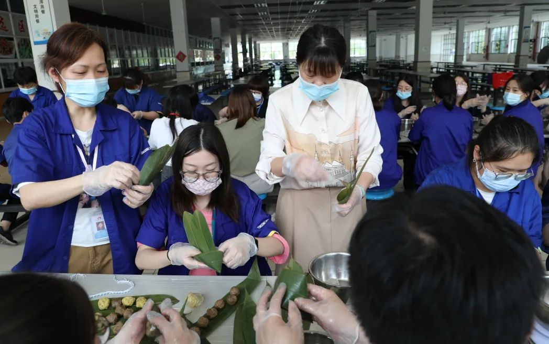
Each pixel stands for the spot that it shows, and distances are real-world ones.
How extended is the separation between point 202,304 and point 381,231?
2.66 ft

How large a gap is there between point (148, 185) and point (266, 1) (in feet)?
39.5

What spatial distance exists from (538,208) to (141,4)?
12654 mm

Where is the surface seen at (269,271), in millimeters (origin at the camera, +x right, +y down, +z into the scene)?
(-21, 424, 1589)

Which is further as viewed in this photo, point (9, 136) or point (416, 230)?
point (9, 136)

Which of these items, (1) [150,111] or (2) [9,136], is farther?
(1) [150,111]

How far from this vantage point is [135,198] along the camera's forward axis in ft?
4.24

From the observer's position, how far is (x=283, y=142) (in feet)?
5.18

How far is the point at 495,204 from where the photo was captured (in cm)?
161

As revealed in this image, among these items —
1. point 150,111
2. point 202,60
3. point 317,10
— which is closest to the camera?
point 150,111

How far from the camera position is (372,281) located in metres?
0.53

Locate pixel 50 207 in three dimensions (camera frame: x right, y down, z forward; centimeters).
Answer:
(-80, 13, 133)

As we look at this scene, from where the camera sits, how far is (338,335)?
0.86 meters

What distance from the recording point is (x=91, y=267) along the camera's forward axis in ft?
4.66

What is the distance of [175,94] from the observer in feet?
10.6

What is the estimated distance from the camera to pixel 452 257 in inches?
18.8

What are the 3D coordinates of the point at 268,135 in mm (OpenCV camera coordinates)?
(-26, -155, 1583)

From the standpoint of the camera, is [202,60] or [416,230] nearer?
[416,230]

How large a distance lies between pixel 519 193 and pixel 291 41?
3657 centimetres

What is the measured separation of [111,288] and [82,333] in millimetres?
799

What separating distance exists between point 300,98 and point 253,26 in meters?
20.9

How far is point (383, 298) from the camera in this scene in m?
0.52

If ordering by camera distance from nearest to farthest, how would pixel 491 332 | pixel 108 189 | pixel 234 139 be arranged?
pixel 491 332
pixel 108 189
pixel 234 139
